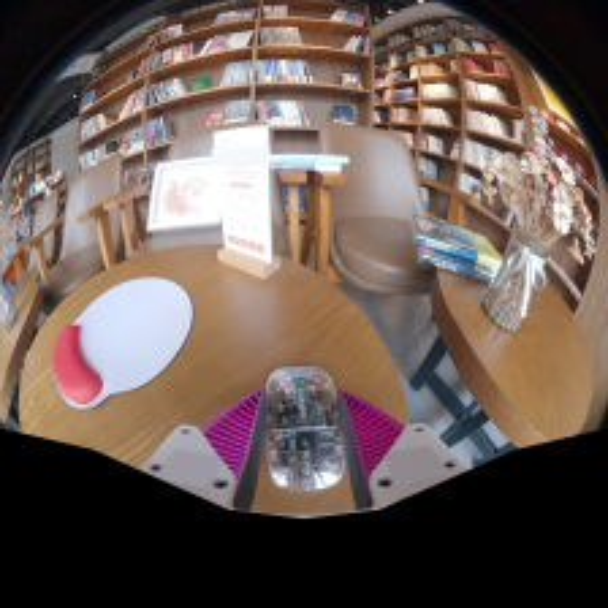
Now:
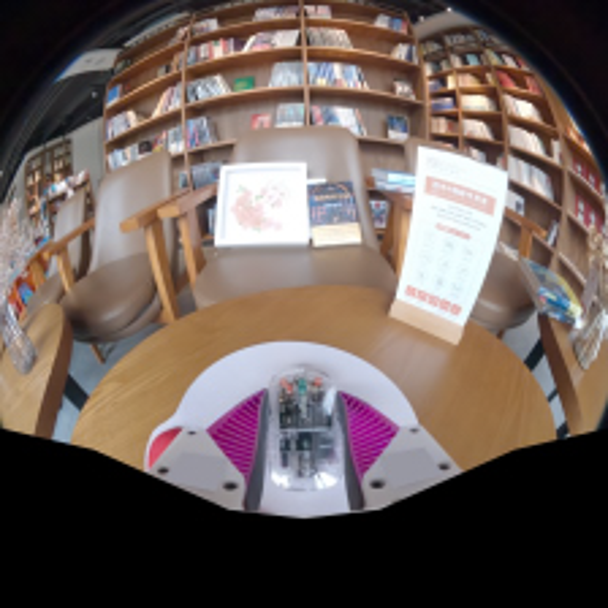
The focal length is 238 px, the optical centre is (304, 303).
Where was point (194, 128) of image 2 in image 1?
[152, 128]
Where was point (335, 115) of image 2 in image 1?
[279, 109]
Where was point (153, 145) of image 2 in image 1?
[118, 145]
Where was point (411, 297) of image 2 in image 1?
[233, 244]
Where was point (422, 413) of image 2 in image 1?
[200, 320]
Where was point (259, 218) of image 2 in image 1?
[183, 205]
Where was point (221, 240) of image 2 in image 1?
[153, 225]
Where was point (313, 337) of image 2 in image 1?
[160, 276]
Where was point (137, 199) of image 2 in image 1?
[96, 196]
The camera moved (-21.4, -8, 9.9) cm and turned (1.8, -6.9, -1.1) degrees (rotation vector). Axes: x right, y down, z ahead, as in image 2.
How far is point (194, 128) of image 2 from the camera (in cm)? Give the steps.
In image 1: (152, 128)
Lens distortion: too large to triangulate
Estimated depth ≈ 124.0 cm
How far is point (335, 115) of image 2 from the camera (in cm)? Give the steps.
In image 1: (279, 109)
Lens distortion: too large to triangulate
Estimated depth ≈ 124.2 cm
